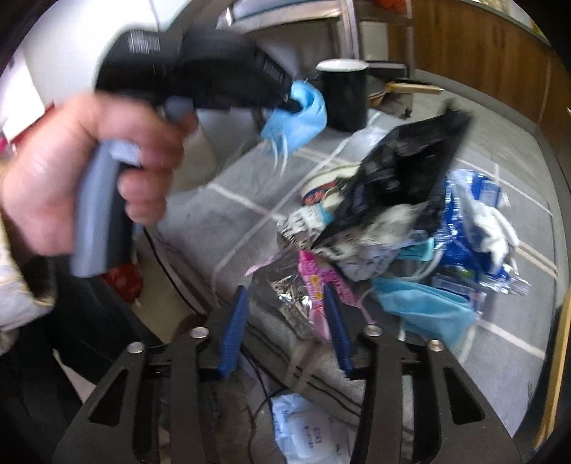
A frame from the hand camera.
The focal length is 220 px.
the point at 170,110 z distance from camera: 4.0 inches.
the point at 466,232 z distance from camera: 5.7 inches.
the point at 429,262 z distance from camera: 6.5 inches.
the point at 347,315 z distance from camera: 3.5 inches.
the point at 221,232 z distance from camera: 10.1 inches.
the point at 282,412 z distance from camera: 10.9 inches.
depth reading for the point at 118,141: 3.3 inches.
